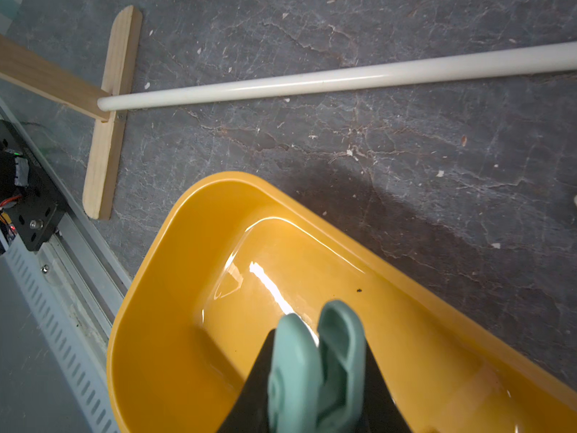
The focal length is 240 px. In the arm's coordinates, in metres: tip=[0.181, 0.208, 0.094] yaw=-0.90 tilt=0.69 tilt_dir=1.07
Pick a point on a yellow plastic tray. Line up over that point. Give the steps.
Yellow plastic tray: at (245, 260)
Going straight down, the gripper lands at: (344, 304)
Gap right in the picture ~ -0.081 m
Gap up in the picture ~ 0.028 m
Picture right, in the arm's axes = (cos(yaw), sin(yaw)) = (cos(-0.90), sin(-0.90)) = (0.622, -0.783)
Picture up, in the arm's axes = (-sin(yaw), cos(yaw)) = (0.783, 0.622)
Move = gap right * picture right + gap up * picture up = -0.081 * (0.622, -0.783) + 0.028 * (0.783, 0.622) = (-0.028, 0.081) m
Target = tip + move = (0.181, 0.208) + (-0.028, 0.081) = (0.153, 0.289) m
Distance to move = sqrt((-0.028)**2 + 0.081**2) = 0.086 m
Lined up to begin with (within 0.02 m)? 0.086 >= 0.02, so no
